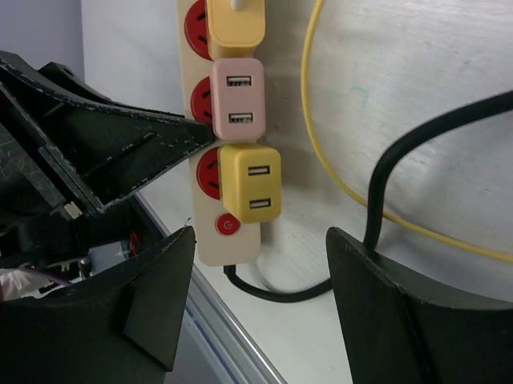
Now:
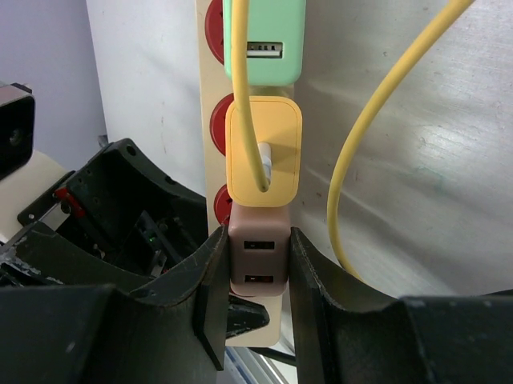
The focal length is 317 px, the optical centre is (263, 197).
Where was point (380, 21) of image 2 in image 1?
out of view
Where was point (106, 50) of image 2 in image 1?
[94, 21]
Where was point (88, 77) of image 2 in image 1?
[72, 49]
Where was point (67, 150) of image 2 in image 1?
hidden
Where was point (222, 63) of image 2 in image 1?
out of view
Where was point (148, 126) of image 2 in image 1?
[129, 91]
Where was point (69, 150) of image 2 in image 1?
hidden
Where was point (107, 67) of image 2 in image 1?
[94, 39]
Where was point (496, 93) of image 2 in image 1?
[403, 19]
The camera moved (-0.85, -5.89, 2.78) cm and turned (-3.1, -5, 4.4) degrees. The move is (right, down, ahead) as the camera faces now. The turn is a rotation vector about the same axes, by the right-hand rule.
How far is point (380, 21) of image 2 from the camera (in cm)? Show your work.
Match in image 1: out of view, so can't triangulate
Depth by eye ≈ 12.7 cm
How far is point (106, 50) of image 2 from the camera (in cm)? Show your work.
Match in image 1: (94, 21)
Lens distortion: small
Corrected for the turn = (94, 21) rotated by (3.1, 5, -4.4) degrees = (110, 19)
Disparity in y = 19 − 50 = -31 px
Pixels from centre = 19 − 197 = -178 px
Depth = (focal length × move down − pixels from centre × move ahead) / disparity = (317 × (-5.89) − (-178) × 2.78) / (-31) = (-1867.13 − (-494.84)) / (-31) = -1372.29 / (-31) = 44.3 cm
